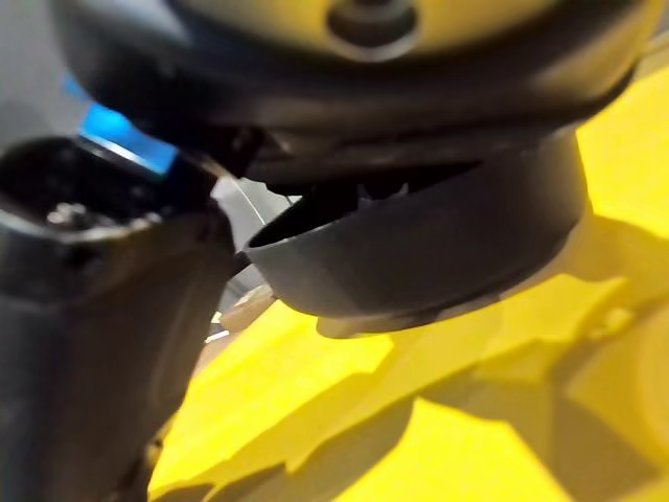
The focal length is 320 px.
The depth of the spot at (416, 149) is 6.4 centimeters.
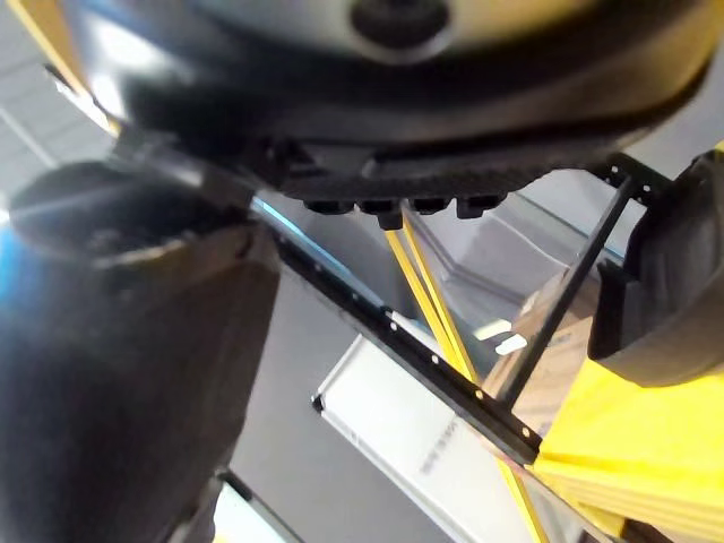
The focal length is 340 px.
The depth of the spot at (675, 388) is 23.7 centimeters.
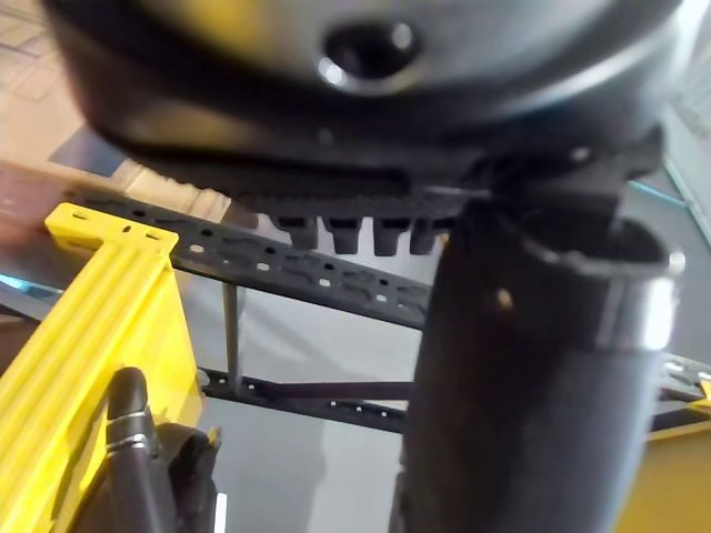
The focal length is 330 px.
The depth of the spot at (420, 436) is 6.8 centimeters.
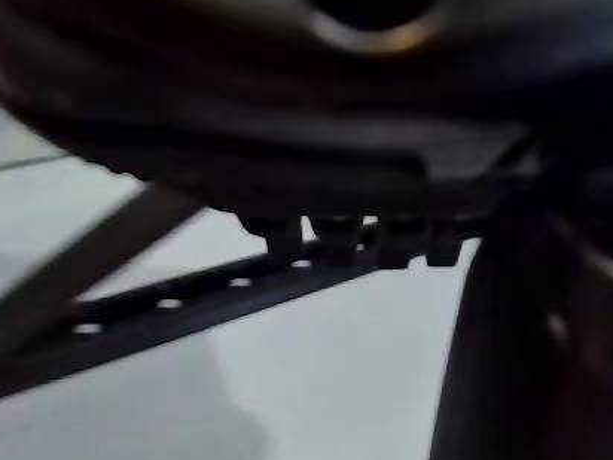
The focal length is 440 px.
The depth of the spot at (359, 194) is 6.4 centimeters.
